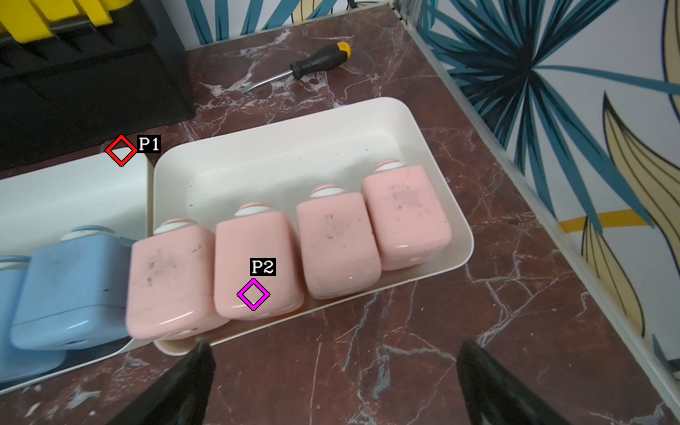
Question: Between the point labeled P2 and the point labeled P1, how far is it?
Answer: Estimated: 22.2cm.

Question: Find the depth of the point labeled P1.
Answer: Depth: 25.2cm.

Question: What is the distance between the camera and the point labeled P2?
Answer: Depth: 16.1cm.

